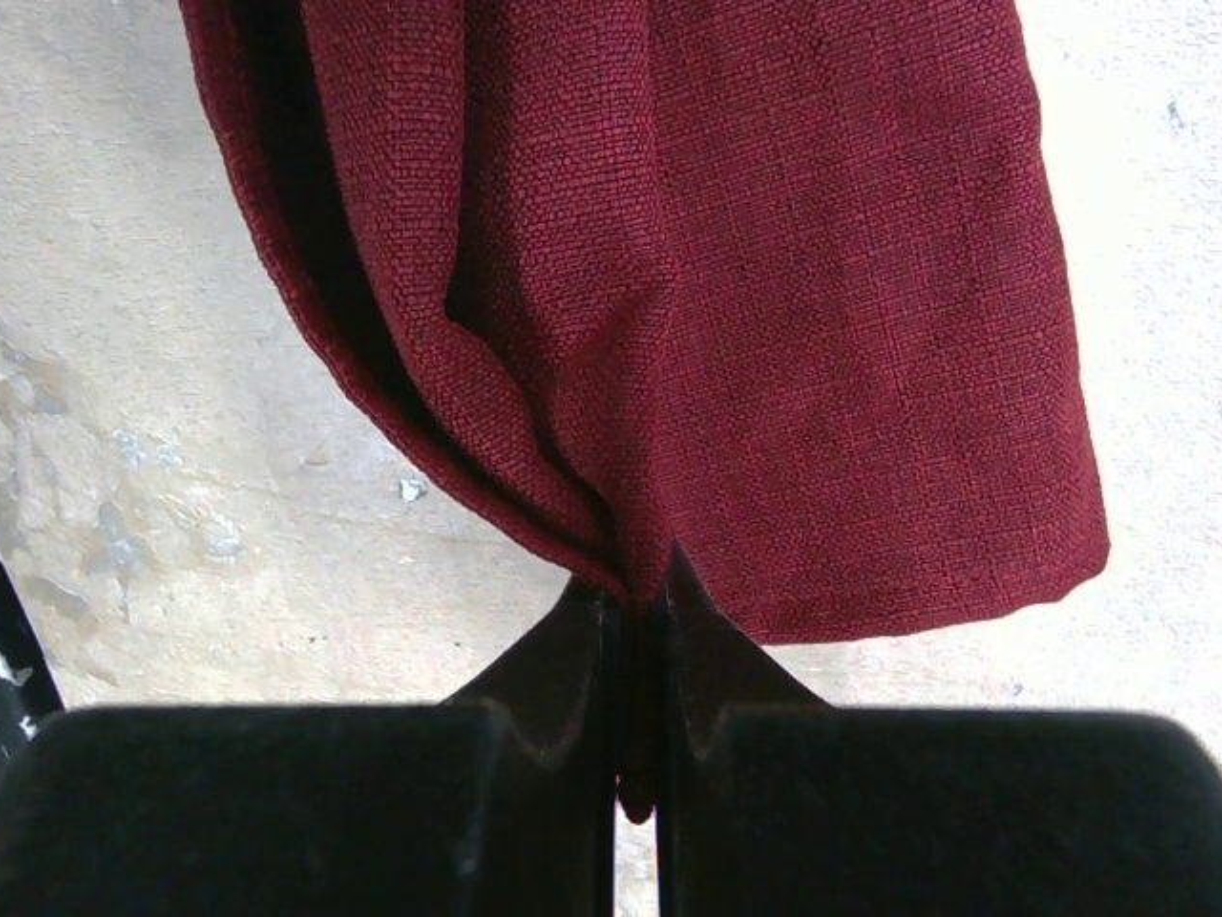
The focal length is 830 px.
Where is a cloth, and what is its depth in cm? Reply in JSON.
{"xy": [655, 228], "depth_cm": 11.7}
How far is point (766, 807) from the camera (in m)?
0.032
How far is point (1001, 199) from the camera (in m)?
0.134
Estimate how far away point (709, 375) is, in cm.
14.7
